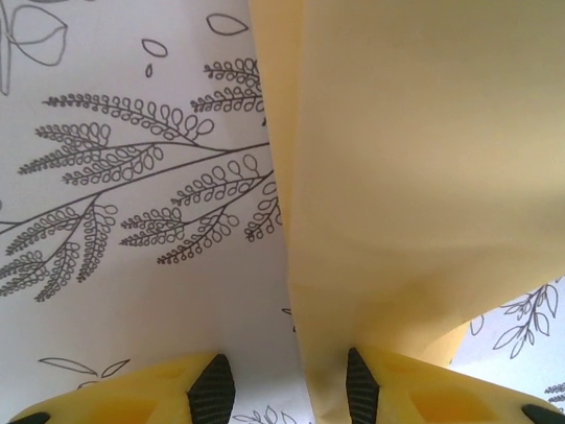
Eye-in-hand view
> Work out how far point (555,186) is from the camera's viewpoint. I need it in cm.
Approx. 8.7 cm.
> Judging from the image, how far is point (517,396) from point (256,114)? I need it in cm.
Approx. 6.6 cm.
> From this vantage point, how far off is point (248,190)? I need it in cm.
Approx. 8.0 cm.
